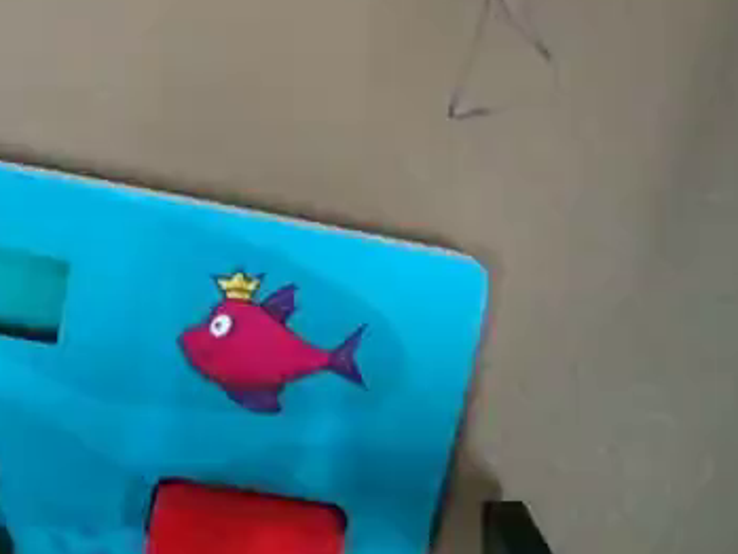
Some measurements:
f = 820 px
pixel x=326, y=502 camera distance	15.2 cm
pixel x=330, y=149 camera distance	14.4 cm
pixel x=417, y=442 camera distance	15.4 cm
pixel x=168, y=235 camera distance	14.0 cm
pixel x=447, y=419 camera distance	15.4 cm
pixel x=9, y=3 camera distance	13.2 cm
